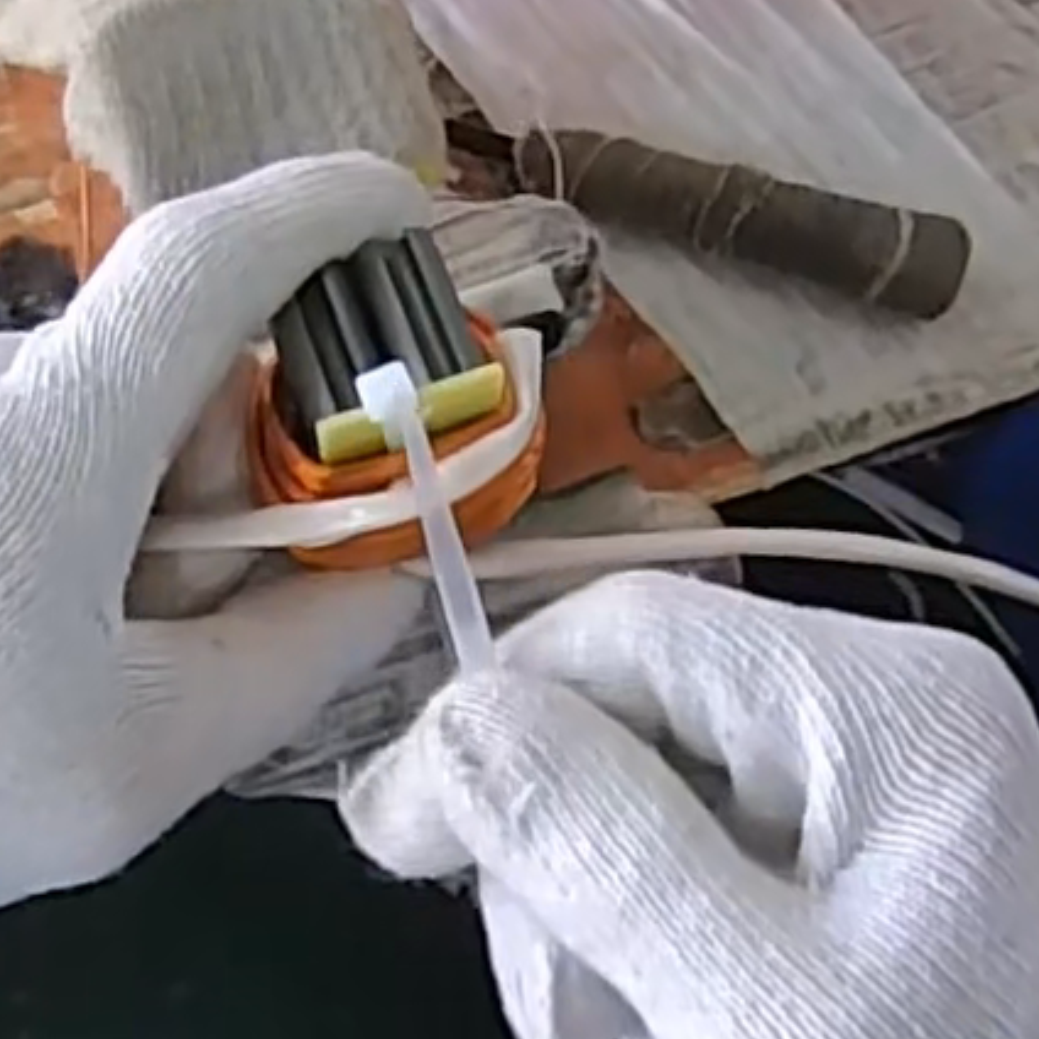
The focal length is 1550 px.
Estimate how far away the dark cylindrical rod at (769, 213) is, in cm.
45.2
